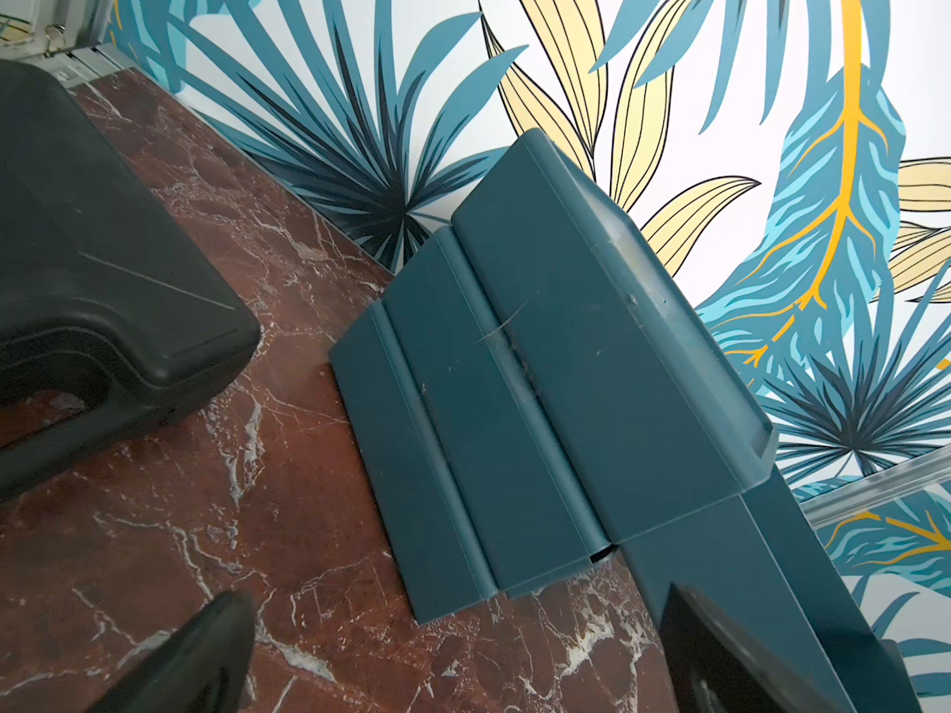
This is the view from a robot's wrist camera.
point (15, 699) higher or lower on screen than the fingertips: lower
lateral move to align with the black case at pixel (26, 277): left by 6.9 inches
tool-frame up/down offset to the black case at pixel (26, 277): up by 1.5 inches
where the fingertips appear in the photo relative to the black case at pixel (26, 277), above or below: below
